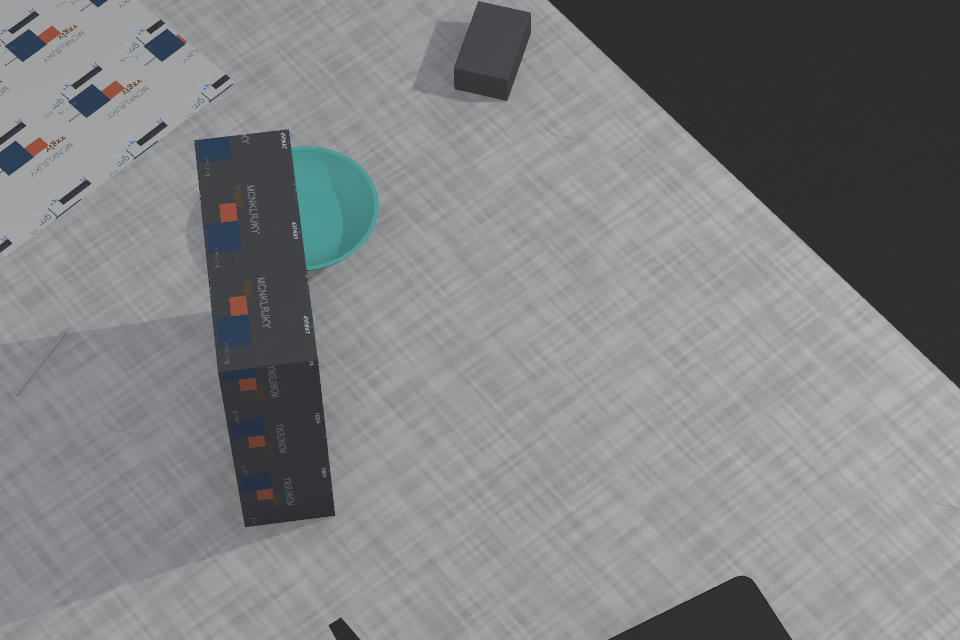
the box @ column 492, row 51 depth:
6.0 ft.
point column 898, row 358 depth:
5.7 ft.
point column 449, row 213 depth:
5.9 ft.
point column 241, row 435 depth:
5.1 ft.
